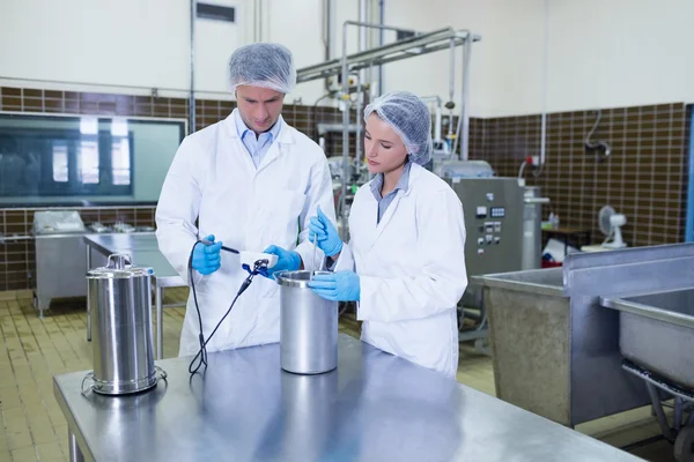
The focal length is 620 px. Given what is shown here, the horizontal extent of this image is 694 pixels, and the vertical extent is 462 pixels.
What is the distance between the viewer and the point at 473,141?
730 centimetres

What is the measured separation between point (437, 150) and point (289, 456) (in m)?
4.15

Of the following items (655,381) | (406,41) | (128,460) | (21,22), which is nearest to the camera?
(128,460)

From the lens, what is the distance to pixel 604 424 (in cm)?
299

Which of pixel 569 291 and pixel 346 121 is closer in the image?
pixel 569 291

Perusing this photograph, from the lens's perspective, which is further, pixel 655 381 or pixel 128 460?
pixel 655 381

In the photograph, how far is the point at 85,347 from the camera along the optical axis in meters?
4.12

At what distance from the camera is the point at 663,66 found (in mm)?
5383

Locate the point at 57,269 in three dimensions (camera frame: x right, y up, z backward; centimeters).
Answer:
(-230, -31, -491)

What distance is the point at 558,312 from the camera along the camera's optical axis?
232 centimetres

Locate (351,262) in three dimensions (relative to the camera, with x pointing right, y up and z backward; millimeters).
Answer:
(11, -89, -1741)

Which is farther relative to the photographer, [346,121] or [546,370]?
[346,121]

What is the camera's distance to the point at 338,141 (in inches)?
252

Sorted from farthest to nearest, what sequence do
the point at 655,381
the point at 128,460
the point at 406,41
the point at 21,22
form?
the point at 21,22
the point at 406,41
the point at 655,381
the point at 128,460

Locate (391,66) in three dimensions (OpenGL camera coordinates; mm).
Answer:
(479, 1772, -6660)

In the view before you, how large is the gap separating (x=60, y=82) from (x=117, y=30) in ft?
2.21

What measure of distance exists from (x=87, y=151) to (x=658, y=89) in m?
5.06

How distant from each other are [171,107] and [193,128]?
27 cm

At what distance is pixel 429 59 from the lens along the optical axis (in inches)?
272

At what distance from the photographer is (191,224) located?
5.90ft

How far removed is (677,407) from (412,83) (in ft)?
16.1

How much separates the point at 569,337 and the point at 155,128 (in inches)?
177

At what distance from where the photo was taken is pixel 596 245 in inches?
236
